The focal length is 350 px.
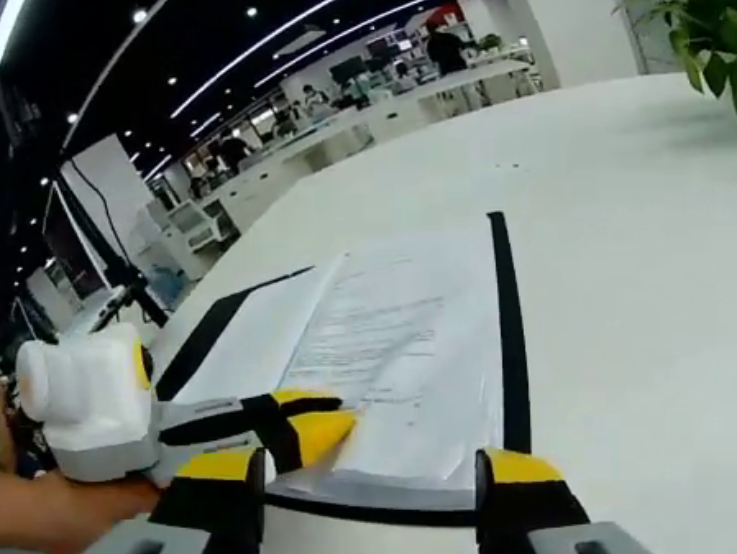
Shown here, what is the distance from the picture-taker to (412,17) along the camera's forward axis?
17.293 feet

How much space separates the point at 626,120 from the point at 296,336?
0.628 m

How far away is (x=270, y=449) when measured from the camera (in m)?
0.167

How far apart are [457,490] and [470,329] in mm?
118

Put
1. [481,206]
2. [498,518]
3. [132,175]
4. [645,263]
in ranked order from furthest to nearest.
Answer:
[132,175] > [481,206] > [645,263] > [498,518]

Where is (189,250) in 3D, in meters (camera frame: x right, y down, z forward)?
(-1.844, -0.300, 3.249)

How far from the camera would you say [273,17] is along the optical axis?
3.878m

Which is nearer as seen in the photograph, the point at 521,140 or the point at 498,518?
the point at 498,518

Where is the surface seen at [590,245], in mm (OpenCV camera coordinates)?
(189, -30, 253)

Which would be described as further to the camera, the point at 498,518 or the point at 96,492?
the point at 96,492

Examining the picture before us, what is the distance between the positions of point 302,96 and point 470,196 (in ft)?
20.023

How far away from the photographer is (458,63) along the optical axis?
3735 mm

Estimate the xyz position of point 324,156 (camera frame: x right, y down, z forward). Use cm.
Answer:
(-43.0, -118.9, 326.9)

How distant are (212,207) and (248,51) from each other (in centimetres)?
313.8

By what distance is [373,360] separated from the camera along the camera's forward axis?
0.254 meters

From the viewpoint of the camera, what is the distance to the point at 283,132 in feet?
17.826

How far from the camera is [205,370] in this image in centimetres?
38.3

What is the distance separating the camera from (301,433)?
7.08 inches

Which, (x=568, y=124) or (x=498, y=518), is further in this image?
(x=568, y=124)

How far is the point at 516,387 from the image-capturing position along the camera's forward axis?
0.186m

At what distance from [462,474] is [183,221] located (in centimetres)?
360.2

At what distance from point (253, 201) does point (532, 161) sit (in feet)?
8.616

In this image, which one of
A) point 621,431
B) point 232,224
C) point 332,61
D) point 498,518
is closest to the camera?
point 498,518
